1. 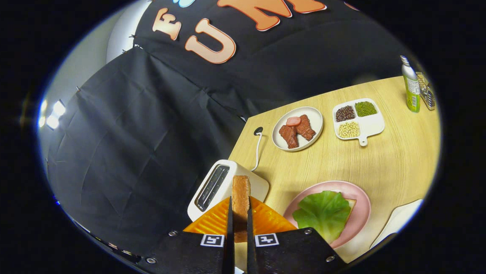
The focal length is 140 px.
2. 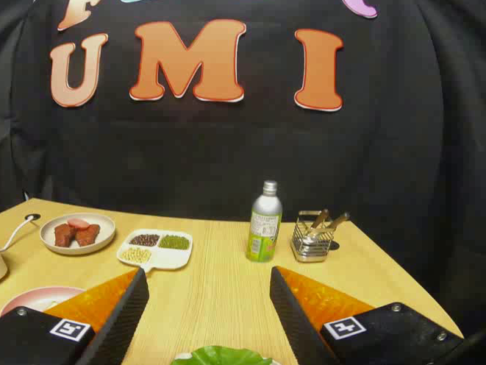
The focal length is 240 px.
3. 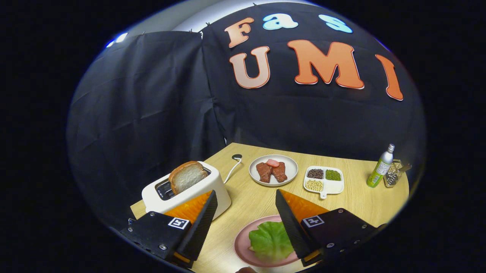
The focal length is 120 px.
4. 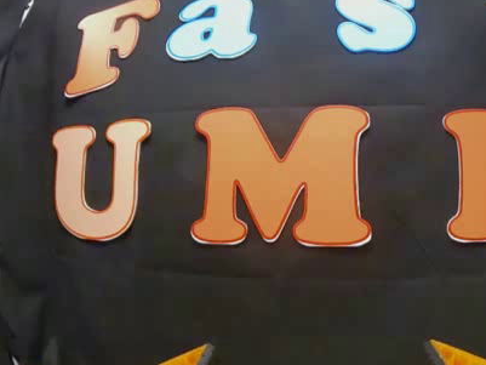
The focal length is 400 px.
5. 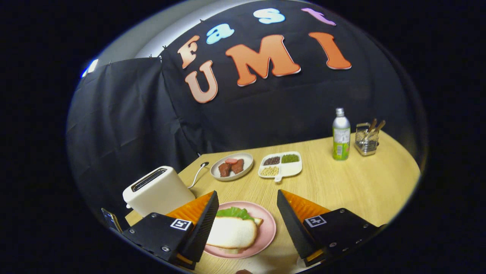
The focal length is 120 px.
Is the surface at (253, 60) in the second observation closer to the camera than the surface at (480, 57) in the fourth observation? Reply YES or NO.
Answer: YES
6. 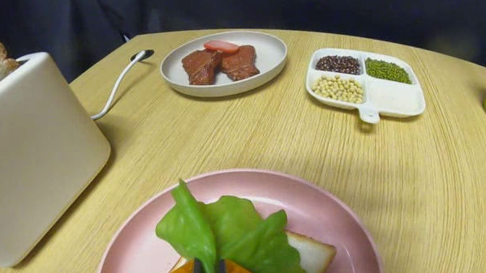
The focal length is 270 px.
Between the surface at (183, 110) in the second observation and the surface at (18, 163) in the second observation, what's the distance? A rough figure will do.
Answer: around 0.87 m
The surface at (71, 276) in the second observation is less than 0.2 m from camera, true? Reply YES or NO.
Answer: NO
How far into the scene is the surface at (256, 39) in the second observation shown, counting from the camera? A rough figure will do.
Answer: around 0.64 m
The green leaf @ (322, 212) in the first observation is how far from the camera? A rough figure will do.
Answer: around 0.21 m
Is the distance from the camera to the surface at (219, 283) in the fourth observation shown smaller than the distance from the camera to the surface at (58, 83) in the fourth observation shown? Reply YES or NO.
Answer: YES
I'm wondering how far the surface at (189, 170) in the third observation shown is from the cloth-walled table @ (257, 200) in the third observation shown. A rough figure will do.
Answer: around 0.25 m
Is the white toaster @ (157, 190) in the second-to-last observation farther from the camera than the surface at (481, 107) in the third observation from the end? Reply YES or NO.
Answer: NO
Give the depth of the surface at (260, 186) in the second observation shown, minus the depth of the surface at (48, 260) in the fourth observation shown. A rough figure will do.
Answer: -0.24 m
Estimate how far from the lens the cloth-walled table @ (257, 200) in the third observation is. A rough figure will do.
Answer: around 0.36 m
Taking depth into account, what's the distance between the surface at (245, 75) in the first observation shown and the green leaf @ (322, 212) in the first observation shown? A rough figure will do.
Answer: around 0.83 m
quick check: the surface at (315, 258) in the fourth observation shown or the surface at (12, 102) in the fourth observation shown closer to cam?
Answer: the surface at (315, 258) in the fourth observation shown
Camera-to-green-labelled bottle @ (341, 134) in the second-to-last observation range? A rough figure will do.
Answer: around 0.30 m
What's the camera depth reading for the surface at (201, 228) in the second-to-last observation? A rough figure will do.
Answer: around 0.07 m
